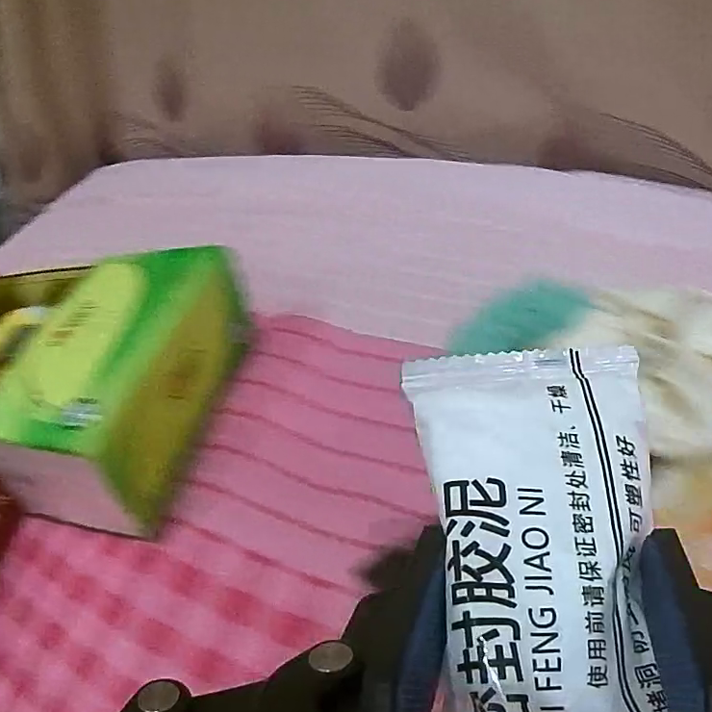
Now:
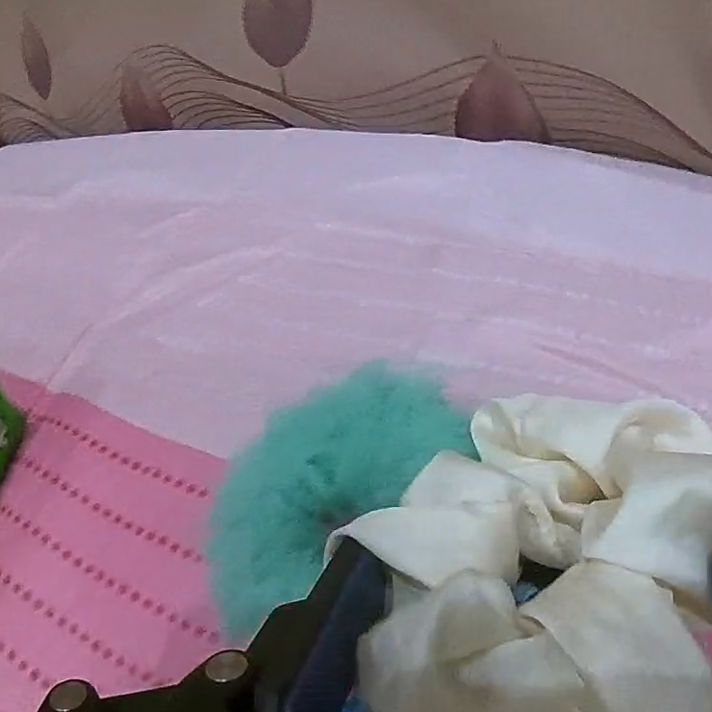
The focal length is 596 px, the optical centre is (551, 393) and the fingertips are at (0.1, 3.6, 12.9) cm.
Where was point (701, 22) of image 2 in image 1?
out of view
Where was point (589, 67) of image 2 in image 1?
[636, 118]
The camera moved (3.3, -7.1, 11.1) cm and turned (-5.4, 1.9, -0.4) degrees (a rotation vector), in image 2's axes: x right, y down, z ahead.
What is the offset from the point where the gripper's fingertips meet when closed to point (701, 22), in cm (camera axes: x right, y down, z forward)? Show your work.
Same point in image 1: out of view, so can't triangulate
Depth ~ 22.1 cm
Right of the camera ~ 6.7 cm
Down from the camera ~ -16.5 cm
Offset = (right, down, depth) - fingertips = (6.7, -16.5, 22.1) - (0.1, 3.6, 12.9) = (6.6, -20.1, 9.2) cm
If I closed now, would that point be between the fingertips? no
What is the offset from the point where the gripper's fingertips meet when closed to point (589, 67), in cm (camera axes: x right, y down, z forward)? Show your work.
Same point in image 1: (636, 118)
Lens distortion: too large to triangulate
Depth ~ 25.6 cm
Right of the camera ~ 1.8 cm
Down from the camera ~ -15.7 cm
Offset = (right, down, depth) - fingertips = (1.8, -15.7, 25.6) - (0.1, 3.6, 12.9) = (1.7, -19.3, 12.7) cm
If I closed now, would that point be between the fingertips? no
